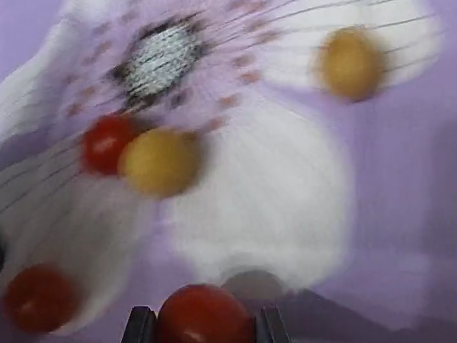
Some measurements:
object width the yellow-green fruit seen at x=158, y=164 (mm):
30
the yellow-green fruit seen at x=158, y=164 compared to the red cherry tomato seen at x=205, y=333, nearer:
red cherry tomato
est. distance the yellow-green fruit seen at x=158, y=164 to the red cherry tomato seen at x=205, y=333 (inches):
2.7
